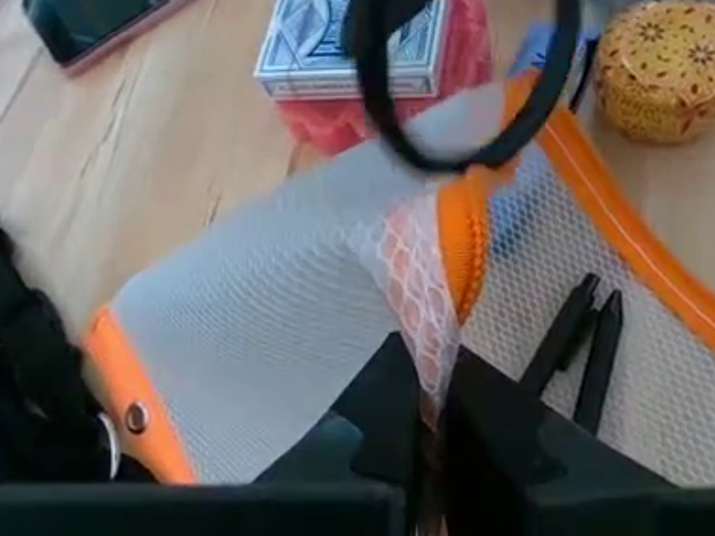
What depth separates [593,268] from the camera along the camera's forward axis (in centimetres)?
25.5

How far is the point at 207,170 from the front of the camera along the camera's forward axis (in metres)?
0.34

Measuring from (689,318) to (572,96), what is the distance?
0.12 m

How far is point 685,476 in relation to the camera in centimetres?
22.0

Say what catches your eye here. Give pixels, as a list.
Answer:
- orange zipper strip [461, 247]

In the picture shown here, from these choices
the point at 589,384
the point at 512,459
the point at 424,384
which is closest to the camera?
the point at 512,459

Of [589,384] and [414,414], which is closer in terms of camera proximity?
[414,414]

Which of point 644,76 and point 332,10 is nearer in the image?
point 644,76

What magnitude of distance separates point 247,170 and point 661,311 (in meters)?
0.22

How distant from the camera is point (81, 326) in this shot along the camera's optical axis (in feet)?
1.04

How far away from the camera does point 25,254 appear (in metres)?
0.35

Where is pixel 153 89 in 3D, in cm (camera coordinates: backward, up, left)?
(-38.1, 11.2, 12.8)

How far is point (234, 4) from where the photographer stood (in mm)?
396

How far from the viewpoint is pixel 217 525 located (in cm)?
3.5

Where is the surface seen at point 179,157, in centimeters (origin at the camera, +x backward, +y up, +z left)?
(-35.1, 6.4, 10.2)

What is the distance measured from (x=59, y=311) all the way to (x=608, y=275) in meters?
0.27

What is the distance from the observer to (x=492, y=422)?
7.1 cm

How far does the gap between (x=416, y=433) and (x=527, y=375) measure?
0.600 feet
